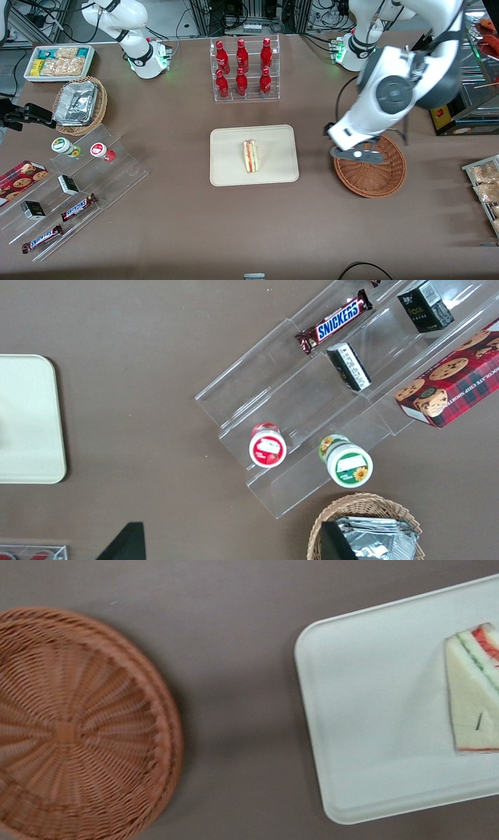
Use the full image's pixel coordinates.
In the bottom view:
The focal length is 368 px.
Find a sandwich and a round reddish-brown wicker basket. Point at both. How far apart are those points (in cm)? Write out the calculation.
Sandwich: at (479, 692), depth ≈ 38.6 cm
Round reddish-brown wicker basket: at (56, 728), depth ≈ 45.6 cm
Offset across the image ≈ 47.7 cm
Depth offset = 45.6 − 38.6 = 7.0 cm
Total distance = √(offset across the image² + depth offset²) = √(47.7² + 7.0²) = 48.2 cm
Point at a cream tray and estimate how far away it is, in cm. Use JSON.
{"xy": [378, 731], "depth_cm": 45.2}
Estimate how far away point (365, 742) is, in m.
0.458
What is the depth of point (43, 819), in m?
0.476
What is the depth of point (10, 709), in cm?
45.2
